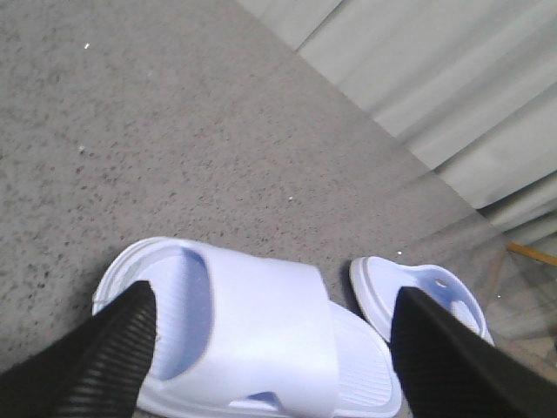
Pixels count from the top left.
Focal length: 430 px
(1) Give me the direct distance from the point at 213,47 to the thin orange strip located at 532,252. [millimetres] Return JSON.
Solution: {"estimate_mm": 837}
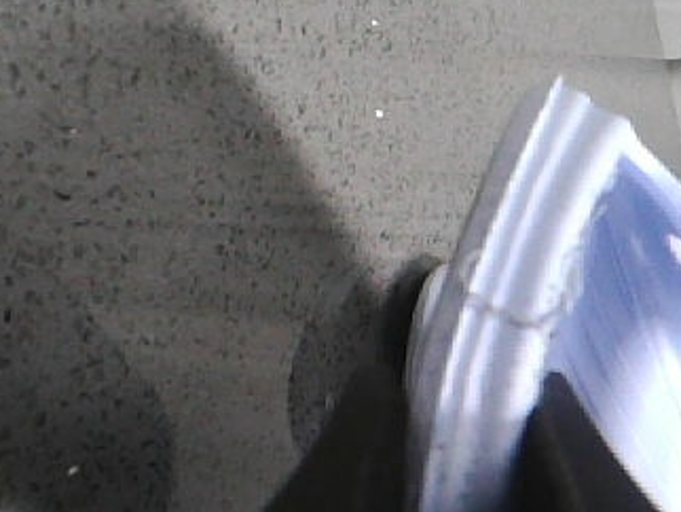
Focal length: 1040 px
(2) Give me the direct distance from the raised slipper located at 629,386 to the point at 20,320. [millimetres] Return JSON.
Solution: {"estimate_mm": 104}
